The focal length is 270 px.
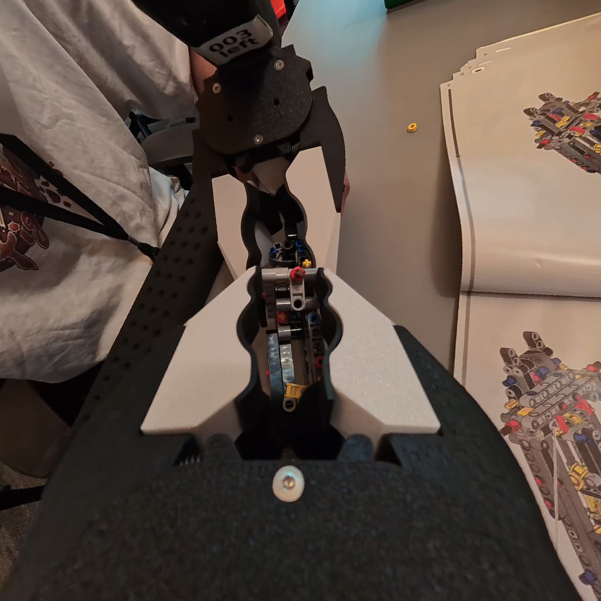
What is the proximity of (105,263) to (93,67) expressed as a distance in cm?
22.9

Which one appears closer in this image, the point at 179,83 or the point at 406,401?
the point at 406,401

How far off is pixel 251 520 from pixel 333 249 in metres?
0.140

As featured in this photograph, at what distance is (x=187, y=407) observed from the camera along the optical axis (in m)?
0.067

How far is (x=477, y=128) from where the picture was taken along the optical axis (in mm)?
241

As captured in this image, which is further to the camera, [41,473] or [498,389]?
[41,473]

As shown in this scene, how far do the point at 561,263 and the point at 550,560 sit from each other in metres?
0.175

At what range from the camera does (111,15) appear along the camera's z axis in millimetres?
280

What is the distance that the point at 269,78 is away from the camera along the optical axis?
6.20 inches

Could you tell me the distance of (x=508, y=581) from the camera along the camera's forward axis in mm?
40

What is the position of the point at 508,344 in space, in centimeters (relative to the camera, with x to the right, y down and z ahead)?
(13.3, 2.8, 17.6)

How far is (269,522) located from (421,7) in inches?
20.48

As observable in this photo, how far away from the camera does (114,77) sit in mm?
324

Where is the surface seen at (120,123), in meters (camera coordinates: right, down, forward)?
(-0.235, -0.231, 0.343)

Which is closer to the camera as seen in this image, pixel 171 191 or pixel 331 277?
pixel 331 277

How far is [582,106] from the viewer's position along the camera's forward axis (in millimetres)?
213

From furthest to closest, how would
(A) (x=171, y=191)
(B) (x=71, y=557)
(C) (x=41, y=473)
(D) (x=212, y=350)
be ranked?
(A) (x=171, y=191) > (C) (x=41, y=473) > (D) (x=212, y=350) > (B) (x=71, y=557)

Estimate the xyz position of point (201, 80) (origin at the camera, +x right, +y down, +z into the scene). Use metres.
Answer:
(-0.127, -0.283, 0.339)

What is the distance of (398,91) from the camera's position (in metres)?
0.300

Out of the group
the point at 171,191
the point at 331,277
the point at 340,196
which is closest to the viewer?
the point at 331,277

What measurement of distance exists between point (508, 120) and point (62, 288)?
0.476m

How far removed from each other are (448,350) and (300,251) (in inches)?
4.88

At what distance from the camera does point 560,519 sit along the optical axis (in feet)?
0.464
